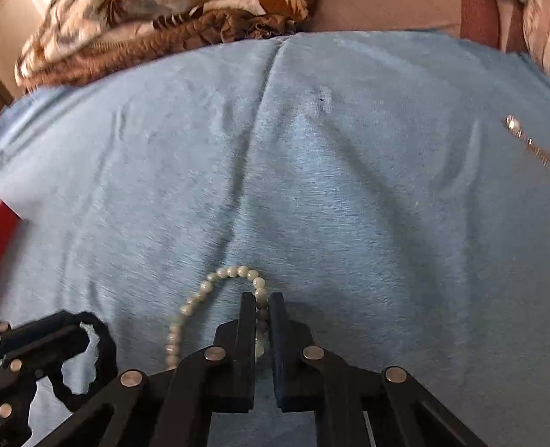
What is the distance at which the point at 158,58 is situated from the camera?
362 millimetres

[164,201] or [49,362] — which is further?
[164,201]

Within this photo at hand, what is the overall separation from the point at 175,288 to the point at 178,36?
0.401 metres

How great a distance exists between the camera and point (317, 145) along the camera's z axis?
18.0 cm

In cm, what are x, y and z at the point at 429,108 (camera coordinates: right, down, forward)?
(13.4, -9.8, 18.5)

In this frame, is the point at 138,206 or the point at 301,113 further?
the point at 301,113

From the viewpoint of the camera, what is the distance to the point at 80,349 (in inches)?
4.16

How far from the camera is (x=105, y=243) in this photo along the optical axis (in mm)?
166

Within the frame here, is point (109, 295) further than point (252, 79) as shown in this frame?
No

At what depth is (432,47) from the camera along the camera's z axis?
0.839 ft

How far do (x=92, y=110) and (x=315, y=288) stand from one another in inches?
15.31

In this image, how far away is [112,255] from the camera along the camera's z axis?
160 mm

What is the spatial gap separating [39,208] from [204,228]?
0.716ft

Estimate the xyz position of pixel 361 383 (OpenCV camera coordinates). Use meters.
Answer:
(0.027, 0.048, 0.067)

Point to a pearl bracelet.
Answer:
[192,304]

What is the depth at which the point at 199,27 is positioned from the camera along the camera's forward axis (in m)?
0.322

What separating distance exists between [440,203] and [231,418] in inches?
6.41

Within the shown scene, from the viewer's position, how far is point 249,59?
0.905ft
